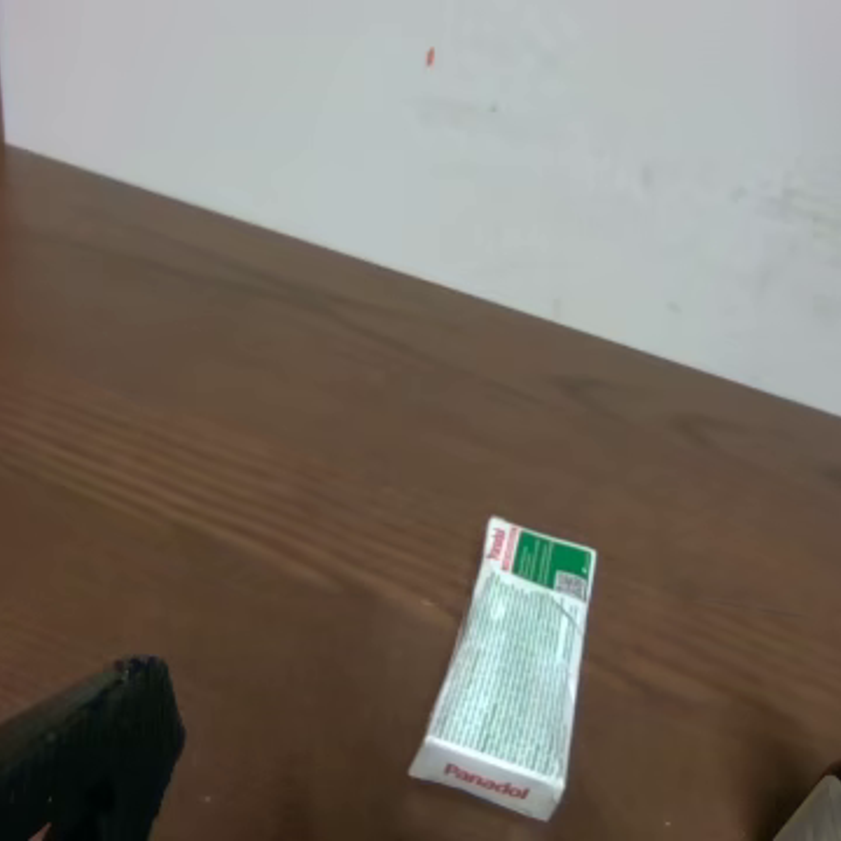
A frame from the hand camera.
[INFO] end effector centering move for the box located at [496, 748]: 0.3 inches left, 5.3 inches down
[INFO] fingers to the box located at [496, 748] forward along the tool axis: 4.2 inches
